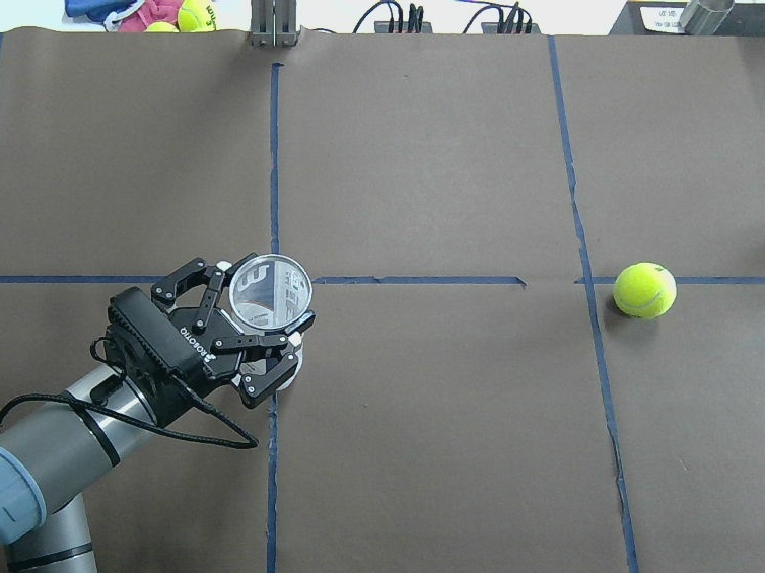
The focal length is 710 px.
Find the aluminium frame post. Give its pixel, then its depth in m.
(272, 21), 0.990 m
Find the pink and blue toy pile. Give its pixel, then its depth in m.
(117, 16), 1.166 m
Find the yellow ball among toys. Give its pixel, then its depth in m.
(194, 16), 1.115 m
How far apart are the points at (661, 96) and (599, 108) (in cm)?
9.5
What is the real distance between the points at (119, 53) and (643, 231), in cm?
76.6
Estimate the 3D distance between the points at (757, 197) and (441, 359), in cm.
49.6
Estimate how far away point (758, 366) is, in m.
0.859
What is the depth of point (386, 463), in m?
0.818
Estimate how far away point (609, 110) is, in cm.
99.0
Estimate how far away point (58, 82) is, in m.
1.005
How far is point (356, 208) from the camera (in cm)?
93.5
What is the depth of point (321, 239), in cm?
92.1
